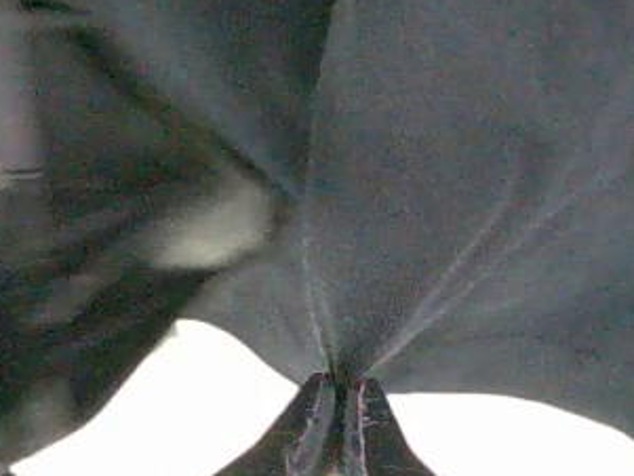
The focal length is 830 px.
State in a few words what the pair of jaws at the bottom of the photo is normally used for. Gripping and holding things
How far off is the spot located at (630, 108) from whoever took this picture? 16.6 centimetres
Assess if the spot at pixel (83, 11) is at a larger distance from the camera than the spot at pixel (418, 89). no
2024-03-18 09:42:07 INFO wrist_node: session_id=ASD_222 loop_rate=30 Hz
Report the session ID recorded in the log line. ASD_222
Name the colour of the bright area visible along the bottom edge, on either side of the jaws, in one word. White
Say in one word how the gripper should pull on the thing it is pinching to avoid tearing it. Gently
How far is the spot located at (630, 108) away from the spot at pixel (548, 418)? 9.7 centimetres
